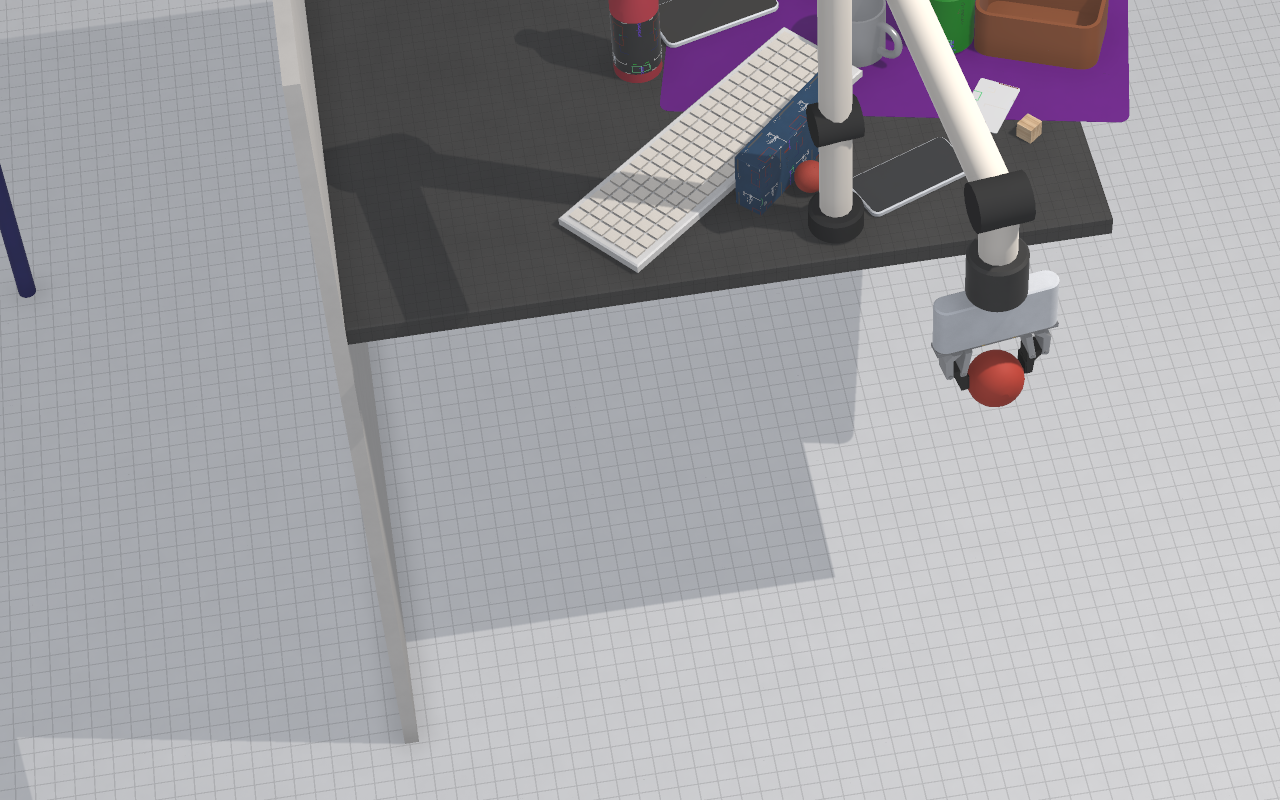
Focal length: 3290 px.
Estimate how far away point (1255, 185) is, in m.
5.233
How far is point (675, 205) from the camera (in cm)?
405.2
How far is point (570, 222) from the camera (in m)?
4.045
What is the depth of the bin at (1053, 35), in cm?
417.6
